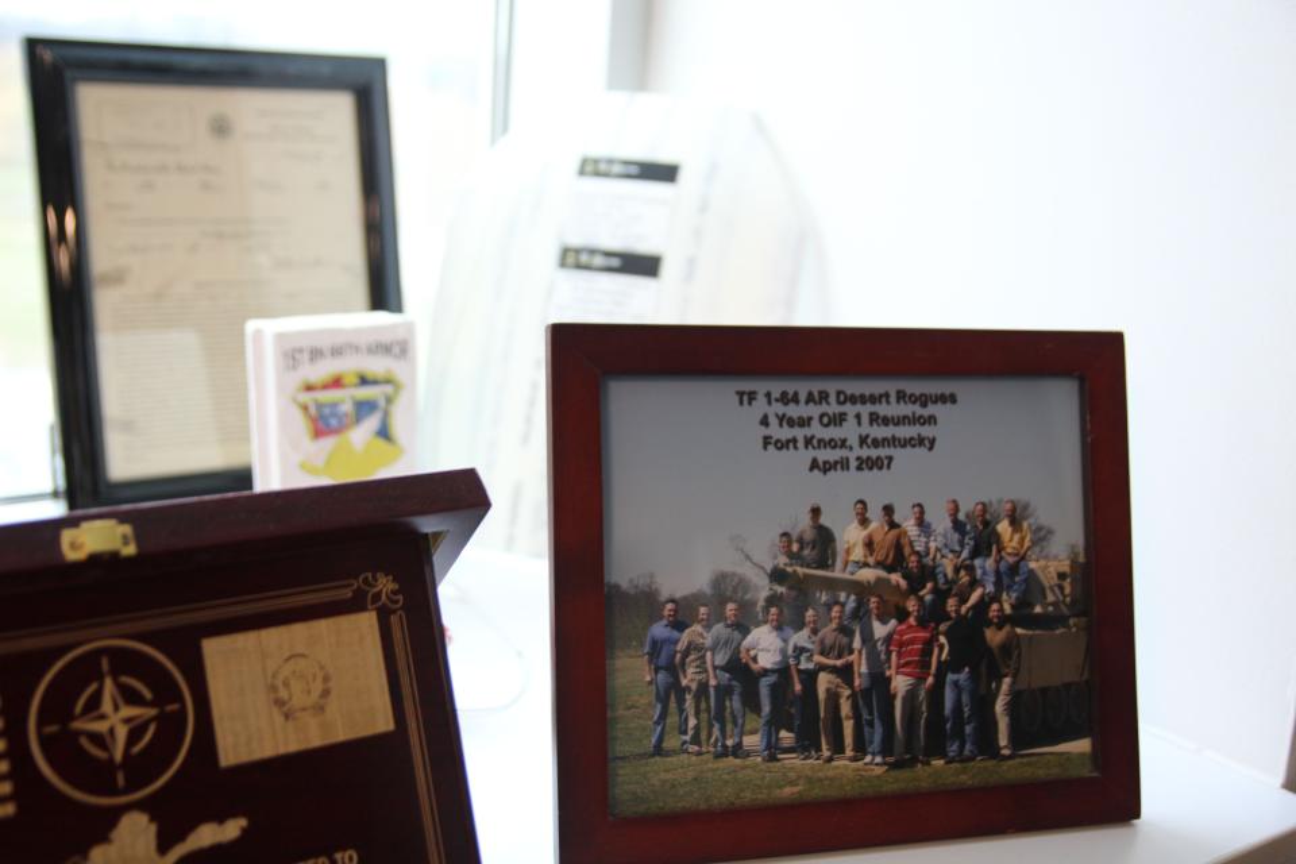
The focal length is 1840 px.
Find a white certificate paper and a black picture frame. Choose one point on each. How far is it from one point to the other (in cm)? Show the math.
White certificate paper: pixel (208, 251), depth ≈ 124.3 cm
Black picture frame: pixel (70, 199), depth ≈ 117.7 cm
Gap in the image plane ≈ 7.7 cm
Depth gap = 124.3 - 117.7 = 6.6 cm
Total distance = sqrt(gap in the image plane^2 + depth gap^2) = sqrt(7.7^2 + 6.6^2) = 10.1 cm
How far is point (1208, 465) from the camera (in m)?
1.009
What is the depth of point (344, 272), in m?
1.295
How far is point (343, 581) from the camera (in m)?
0.797
